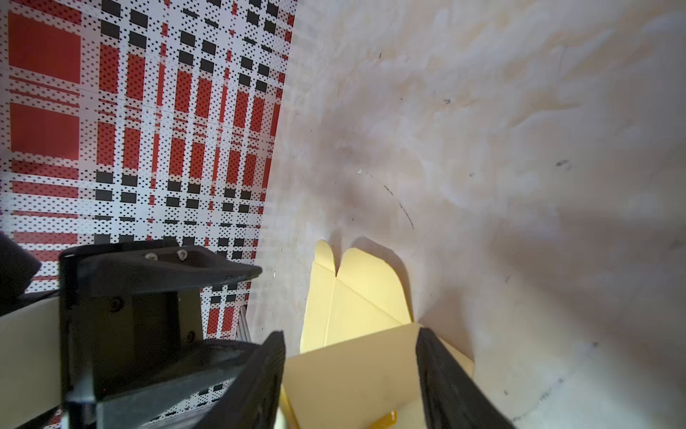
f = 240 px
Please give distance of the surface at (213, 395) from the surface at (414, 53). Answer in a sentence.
The actual distance between the surface at (213, 395) and the surface at (414, 53) is close to 803 mm.
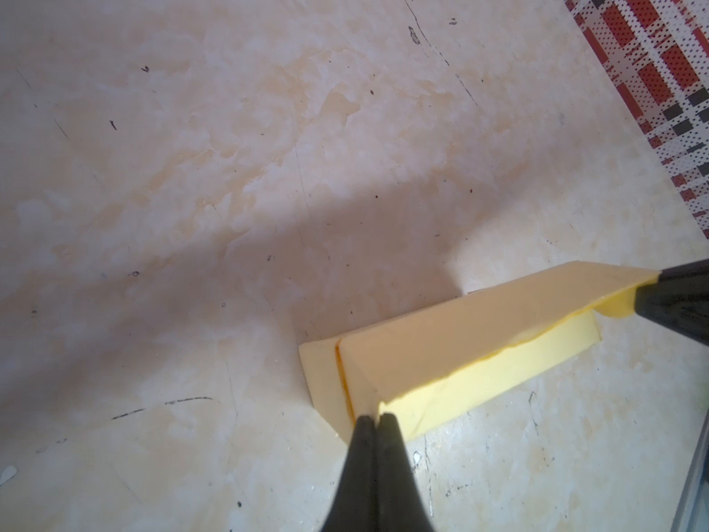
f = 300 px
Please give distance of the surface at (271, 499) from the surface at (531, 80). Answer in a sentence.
The actual distance between the surface at (271, 499) and the surface at (531, 80) is close to 510 mm.
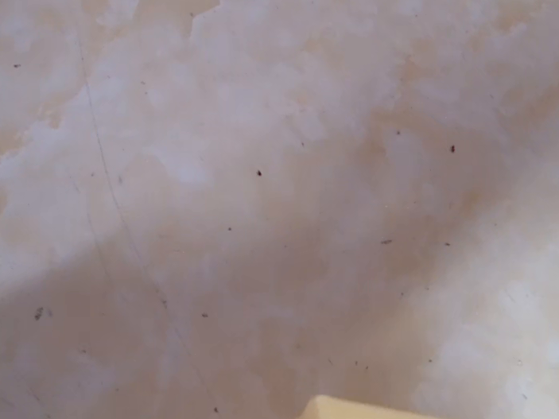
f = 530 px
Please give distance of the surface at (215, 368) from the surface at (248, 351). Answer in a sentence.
The actual distance between the surface at (215, 368) and the surface at (248, 351) is close to 15 mm.
